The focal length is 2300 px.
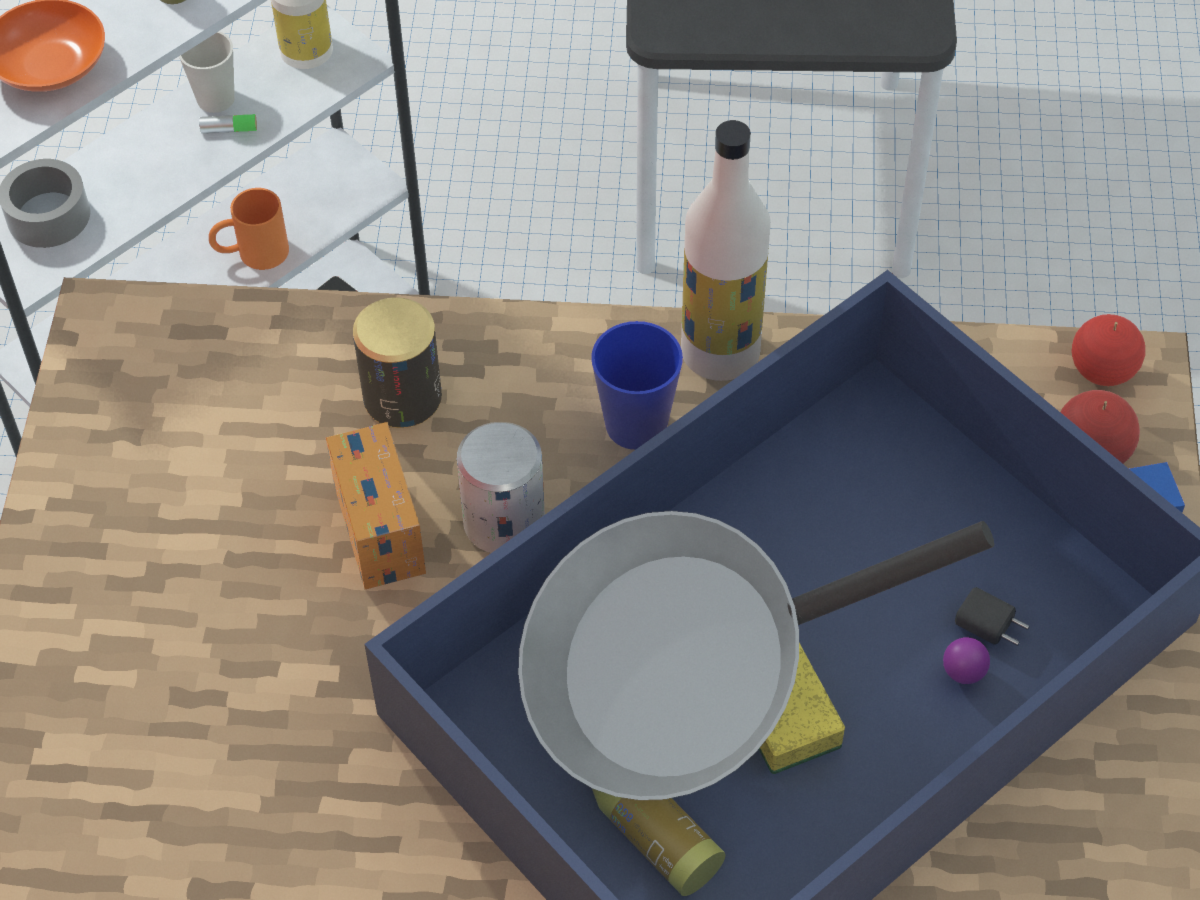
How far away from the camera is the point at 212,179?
286.0 centimetres

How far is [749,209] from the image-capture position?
6.586 ft

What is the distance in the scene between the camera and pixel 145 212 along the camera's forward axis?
2830 millimetres

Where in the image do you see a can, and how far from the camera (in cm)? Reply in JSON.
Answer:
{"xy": [499, 483], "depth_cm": 197.8}

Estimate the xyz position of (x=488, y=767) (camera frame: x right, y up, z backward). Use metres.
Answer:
(-0.088, -0.250, -1.811)

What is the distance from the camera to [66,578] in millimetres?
2055

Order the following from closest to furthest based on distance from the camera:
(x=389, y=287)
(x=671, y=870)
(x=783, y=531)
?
(x=671, y=870), (x=783, y=531), (x=389, y=287)

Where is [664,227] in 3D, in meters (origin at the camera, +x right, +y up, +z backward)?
(0.097, 0.335, -3.465)

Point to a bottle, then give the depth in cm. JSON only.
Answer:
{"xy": [665, 839], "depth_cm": 185.1}

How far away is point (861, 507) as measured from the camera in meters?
2.089

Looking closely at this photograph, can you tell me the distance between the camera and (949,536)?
5.844 feet

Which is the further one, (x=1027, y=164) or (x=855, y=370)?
(x=1027, y=164)

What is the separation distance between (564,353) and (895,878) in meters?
0.609

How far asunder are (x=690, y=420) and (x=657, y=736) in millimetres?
289

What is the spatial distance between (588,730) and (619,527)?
0.557ft

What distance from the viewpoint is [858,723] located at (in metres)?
1.962

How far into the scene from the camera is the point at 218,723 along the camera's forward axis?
6.465 feet

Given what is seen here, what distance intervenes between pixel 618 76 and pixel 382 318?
164.9 centimetres
